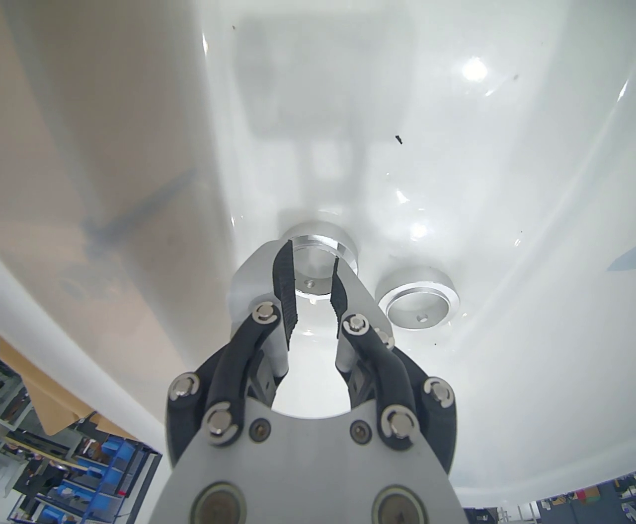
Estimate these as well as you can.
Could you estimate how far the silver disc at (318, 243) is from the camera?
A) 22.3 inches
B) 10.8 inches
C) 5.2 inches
C)
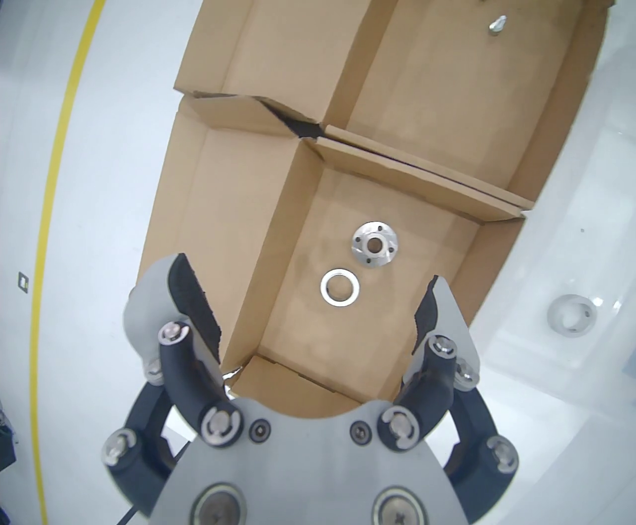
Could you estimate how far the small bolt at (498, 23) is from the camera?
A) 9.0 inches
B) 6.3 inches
A)
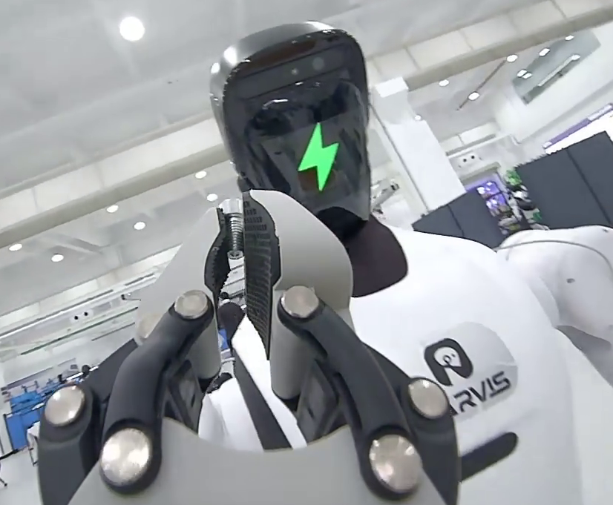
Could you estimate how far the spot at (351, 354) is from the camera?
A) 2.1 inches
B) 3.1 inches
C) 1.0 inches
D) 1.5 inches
B)
